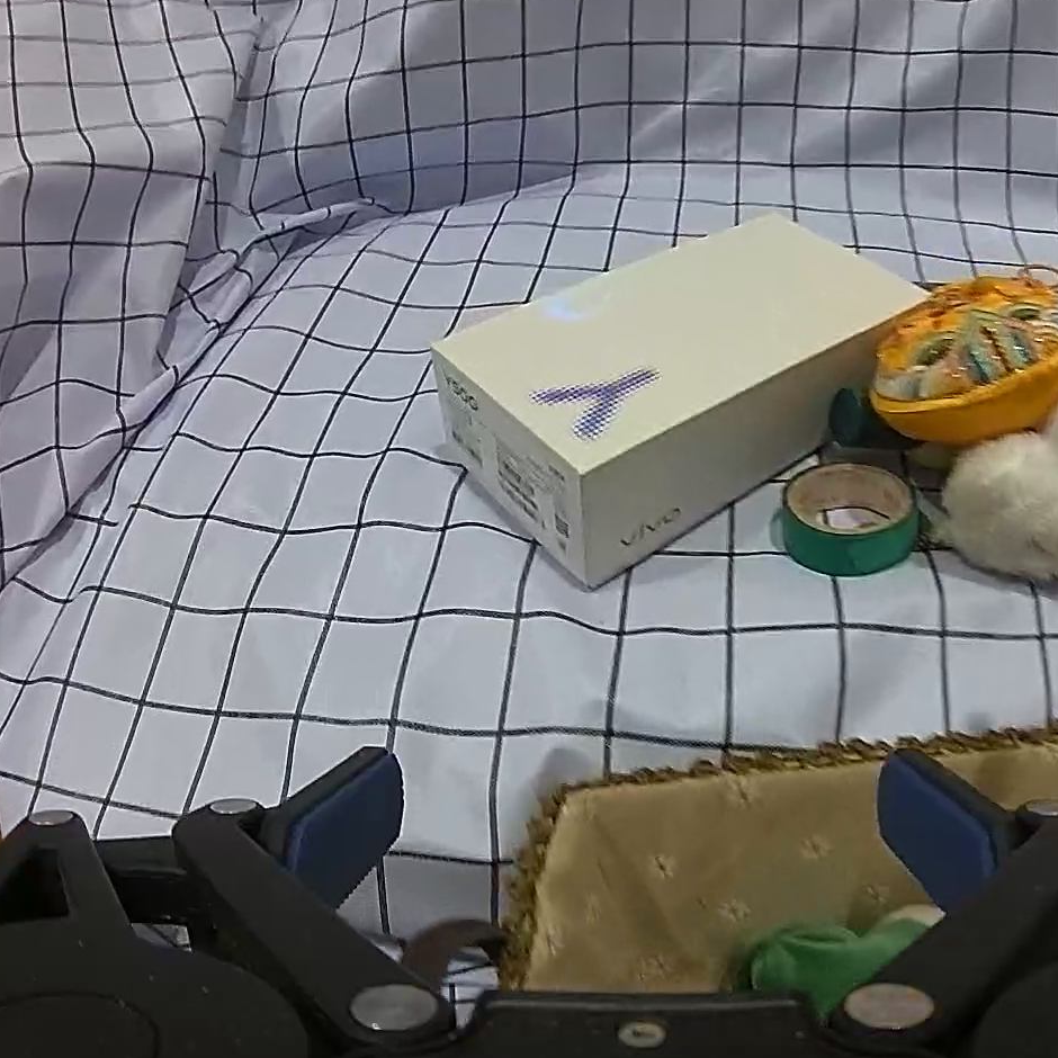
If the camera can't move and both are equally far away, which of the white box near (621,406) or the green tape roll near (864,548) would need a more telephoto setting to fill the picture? The green tape roll.
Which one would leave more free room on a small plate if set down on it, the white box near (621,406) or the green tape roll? The green tape roll.
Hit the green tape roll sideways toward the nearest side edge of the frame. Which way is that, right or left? Right.
